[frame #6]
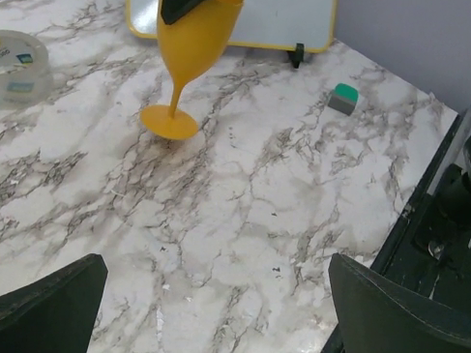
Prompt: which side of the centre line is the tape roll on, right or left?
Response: left

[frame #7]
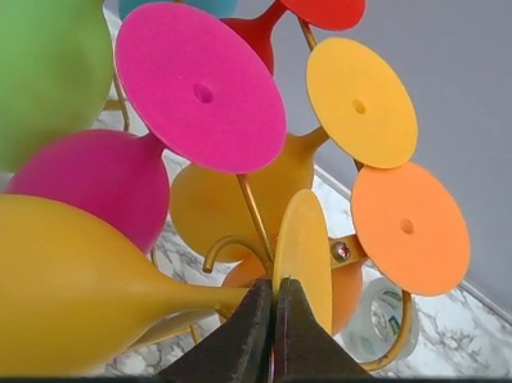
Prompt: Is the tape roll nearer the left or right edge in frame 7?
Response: right

